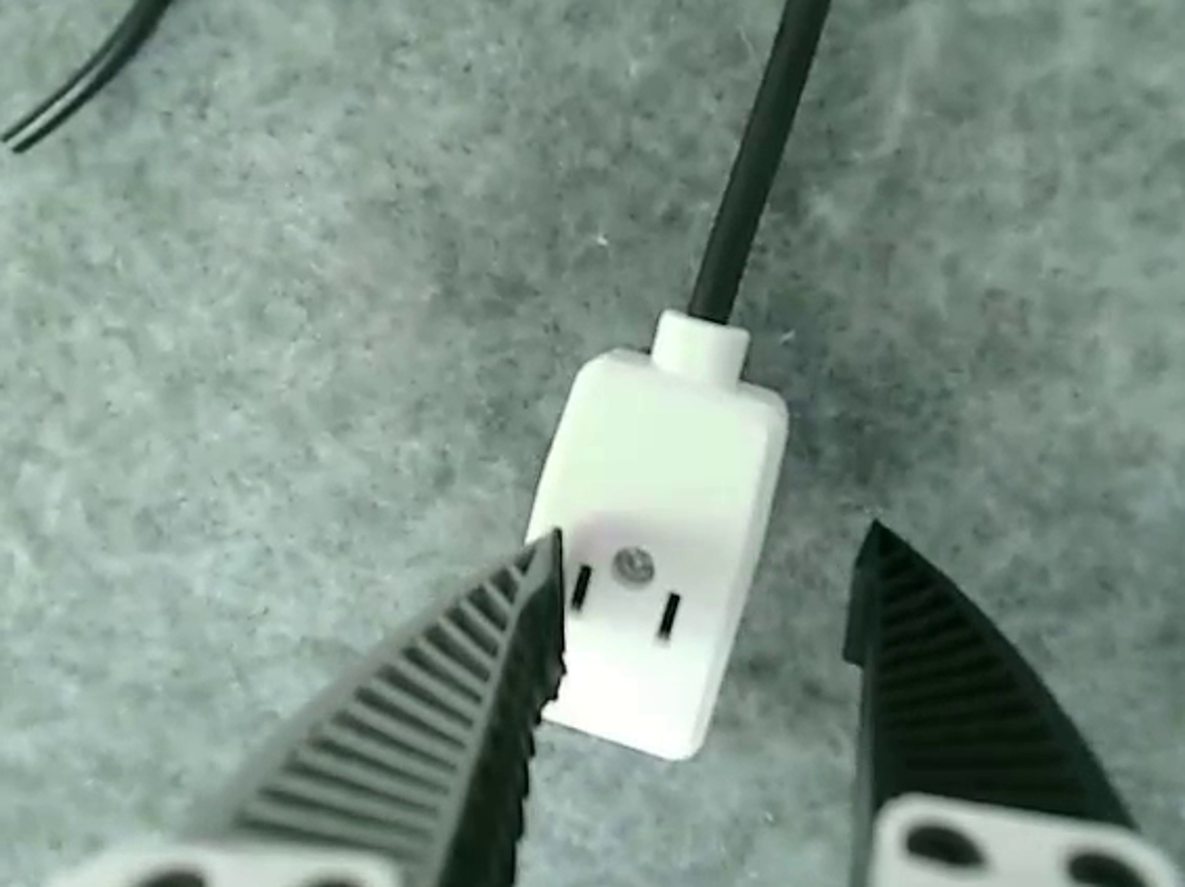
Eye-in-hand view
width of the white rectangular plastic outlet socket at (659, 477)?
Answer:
2.7 cm
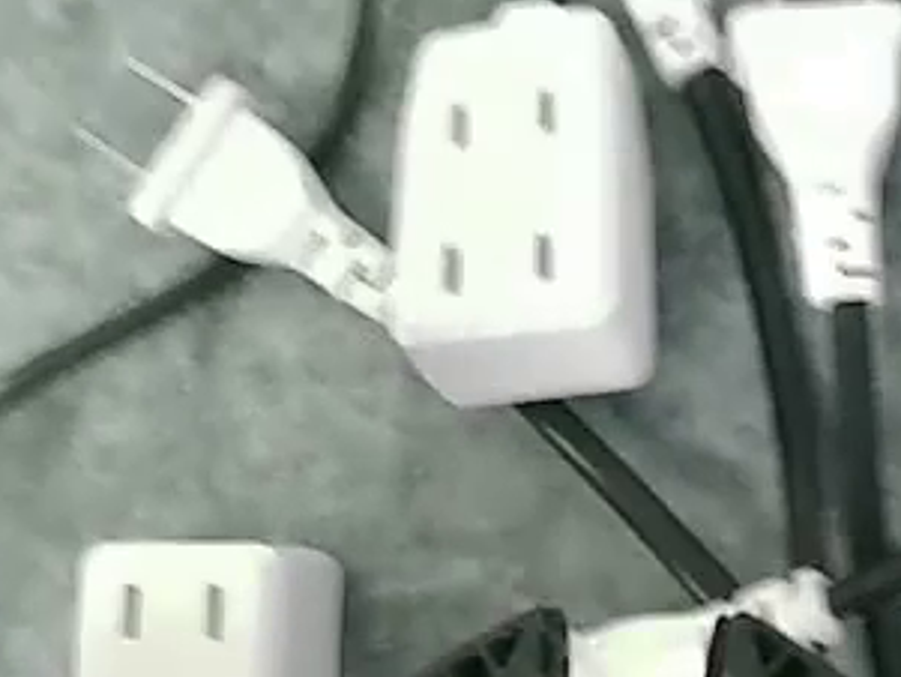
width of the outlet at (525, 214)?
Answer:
3.3 cm
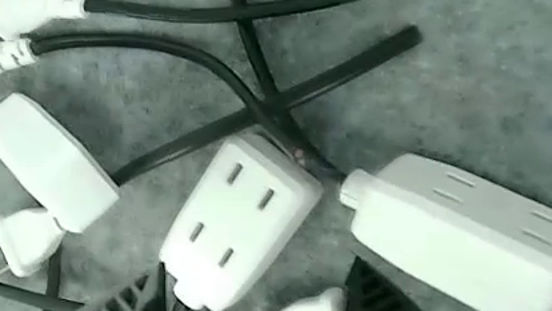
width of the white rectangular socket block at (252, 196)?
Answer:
3.0 cm
